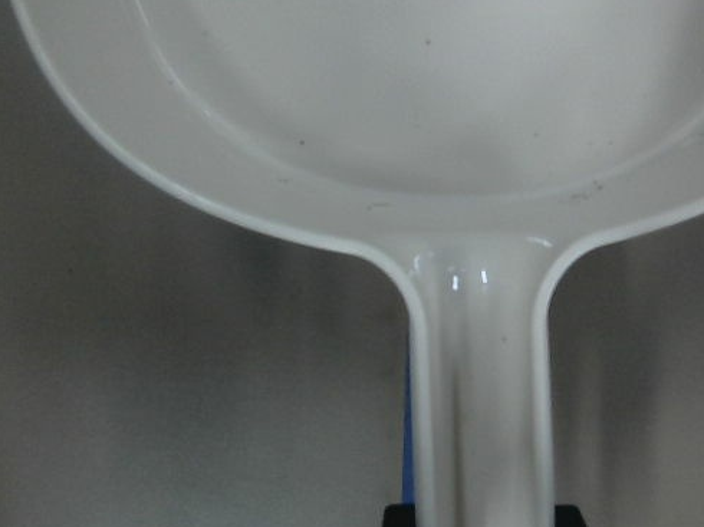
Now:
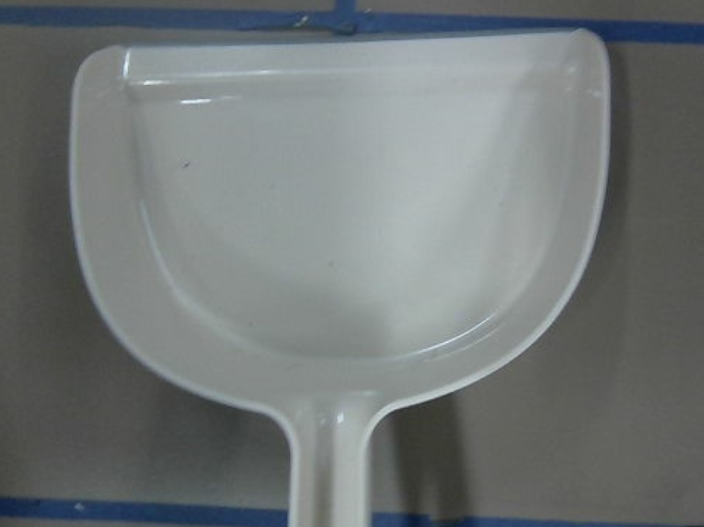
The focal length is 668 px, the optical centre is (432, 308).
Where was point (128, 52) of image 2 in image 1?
out of view
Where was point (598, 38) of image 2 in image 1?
out of view
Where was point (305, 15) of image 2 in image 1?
out of view
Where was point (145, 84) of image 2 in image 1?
out of view
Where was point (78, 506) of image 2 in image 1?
out of view
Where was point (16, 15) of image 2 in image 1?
out of view
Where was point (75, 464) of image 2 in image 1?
[70, 502]
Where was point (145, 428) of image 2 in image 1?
[165, 454]
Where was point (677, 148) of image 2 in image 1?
out of view
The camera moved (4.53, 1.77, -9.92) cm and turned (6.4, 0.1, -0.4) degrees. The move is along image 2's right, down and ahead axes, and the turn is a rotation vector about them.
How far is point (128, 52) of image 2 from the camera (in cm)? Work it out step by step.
In image 1: out of view, so can't triangulate
Depth ≈ 30.8 cm
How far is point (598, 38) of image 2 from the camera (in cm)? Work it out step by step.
In image 1: out of view, so can't triangulate
Depth ≈ 30.6 cm
